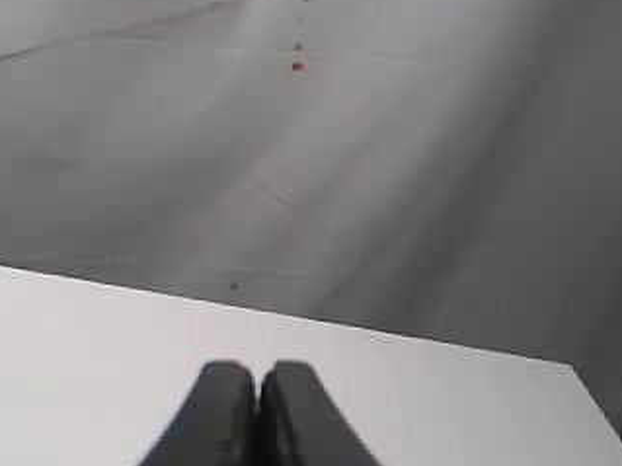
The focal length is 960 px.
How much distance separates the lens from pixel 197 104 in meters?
0.994

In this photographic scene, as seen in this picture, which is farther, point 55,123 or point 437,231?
point 437,231

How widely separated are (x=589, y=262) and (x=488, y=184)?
150 mm

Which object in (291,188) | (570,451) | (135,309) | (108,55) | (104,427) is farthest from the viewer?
(291,188)

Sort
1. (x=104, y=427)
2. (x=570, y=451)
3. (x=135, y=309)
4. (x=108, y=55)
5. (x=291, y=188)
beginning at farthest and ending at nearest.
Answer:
(x=291, y=188), (x=108, y=55), (x=135, y=309), (x=570, y=451), (x=104, y=427)

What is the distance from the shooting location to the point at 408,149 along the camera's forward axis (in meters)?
1.034

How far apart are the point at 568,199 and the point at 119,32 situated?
0.514m

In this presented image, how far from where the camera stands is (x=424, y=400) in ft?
2.155

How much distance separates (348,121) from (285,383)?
0.920 meters

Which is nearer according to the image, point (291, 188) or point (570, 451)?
point (570, 451)

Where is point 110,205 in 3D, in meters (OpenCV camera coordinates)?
(-0.216, -0.029, 1.021)

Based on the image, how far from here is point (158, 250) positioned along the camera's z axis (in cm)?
104.7

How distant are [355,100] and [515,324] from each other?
0.323m

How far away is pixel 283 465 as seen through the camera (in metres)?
0.091

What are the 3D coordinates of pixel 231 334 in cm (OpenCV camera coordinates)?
(-5.7, 7.2, 68.4)

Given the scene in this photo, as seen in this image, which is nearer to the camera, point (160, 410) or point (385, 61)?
point (160, 410)

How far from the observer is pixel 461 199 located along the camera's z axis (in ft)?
3.493

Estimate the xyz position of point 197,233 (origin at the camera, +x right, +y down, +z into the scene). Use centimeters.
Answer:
(-12.4, 0.0, 104.5)

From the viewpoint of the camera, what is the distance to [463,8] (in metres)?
0.994

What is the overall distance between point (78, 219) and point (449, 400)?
0.511 m

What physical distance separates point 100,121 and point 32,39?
0.107 metres

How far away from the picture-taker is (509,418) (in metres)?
0.664

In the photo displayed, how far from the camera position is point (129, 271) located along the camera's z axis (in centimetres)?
105.3
